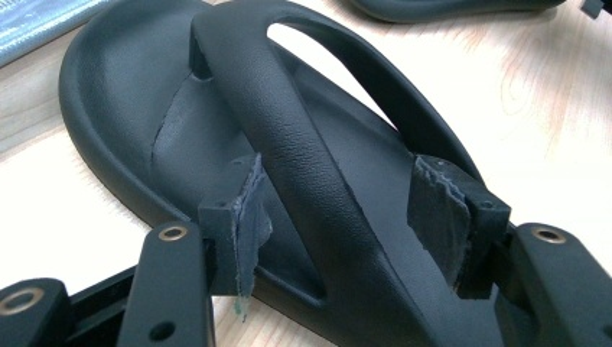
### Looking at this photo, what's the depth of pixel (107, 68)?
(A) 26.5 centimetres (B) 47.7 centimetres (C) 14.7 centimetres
C

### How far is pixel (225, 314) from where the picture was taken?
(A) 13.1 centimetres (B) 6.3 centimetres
A

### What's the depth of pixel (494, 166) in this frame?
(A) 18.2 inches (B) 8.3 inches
B

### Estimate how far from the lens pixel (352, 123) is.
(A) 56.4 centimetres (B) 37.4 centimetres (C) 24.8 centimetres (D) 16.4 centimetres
D

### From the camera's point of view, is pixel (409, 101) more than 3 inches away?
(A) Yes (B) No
A

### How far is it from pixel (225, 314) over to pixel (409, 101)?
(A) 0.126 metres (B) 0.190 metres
A

